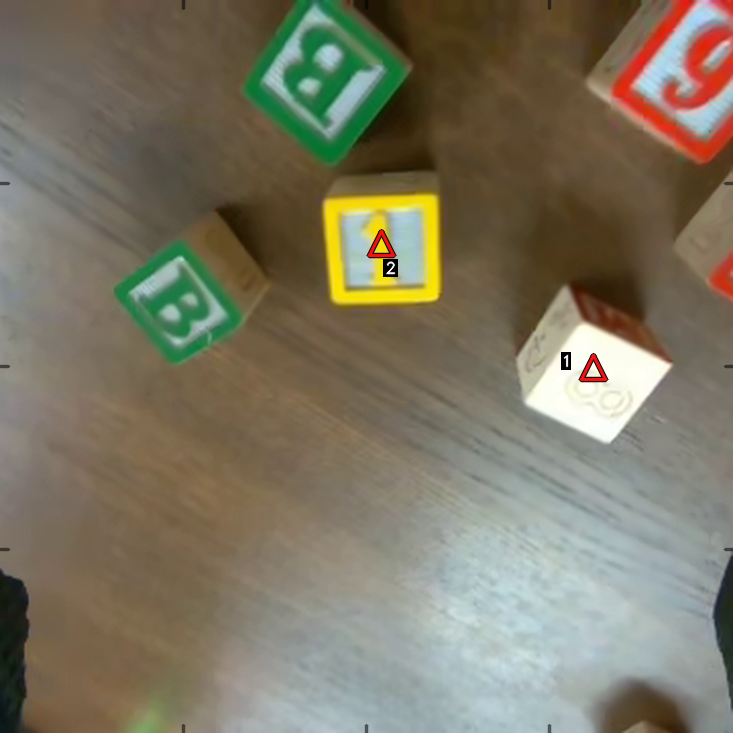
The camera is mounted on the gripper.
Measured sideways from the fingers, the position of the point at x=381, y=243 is 9 mm right.
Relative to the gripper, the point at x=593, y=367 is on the right.
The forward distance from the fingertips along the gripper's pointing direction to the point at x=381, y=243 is 105 mm.
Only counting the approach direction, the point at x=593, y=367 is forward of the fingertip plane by 96 mm.
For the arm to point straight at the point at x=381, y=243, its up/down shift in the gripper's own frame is 24 mm up.
